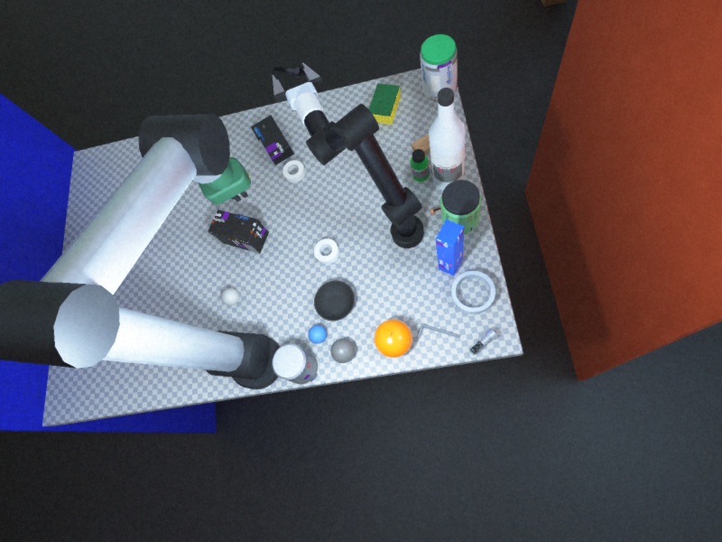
If you measured straight from the ball located at (230, 296) to the box located at (272, 140) with a ruler, what would you get in metres? Just the number.
0.44

How far apart, point to point, are the surface at (489, 187) and the surface at (326, 337) in metres? Just the number.
1.33

does the box located at (272, 140) sit further than 0.53 m away from the lens
(yes/no)
Yes

